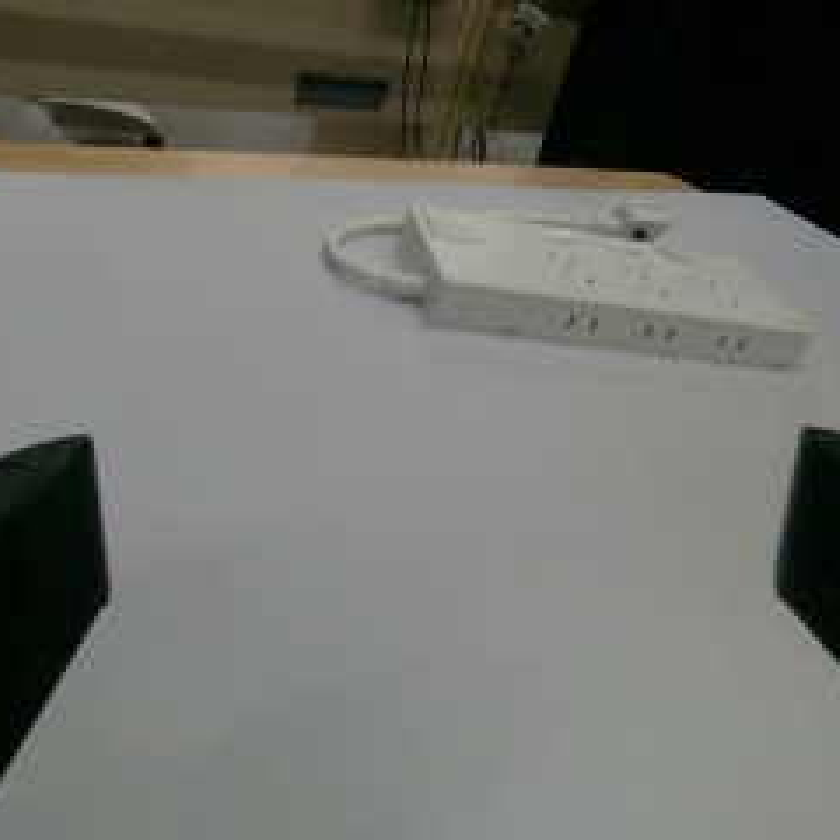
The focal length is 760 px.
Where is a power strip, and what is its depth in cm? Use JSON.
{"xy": [526, 278], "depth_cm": 37.2}
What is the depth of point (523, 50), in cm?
156.7
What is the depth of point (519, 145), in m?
1.692
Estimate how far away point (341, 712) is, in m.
0.194
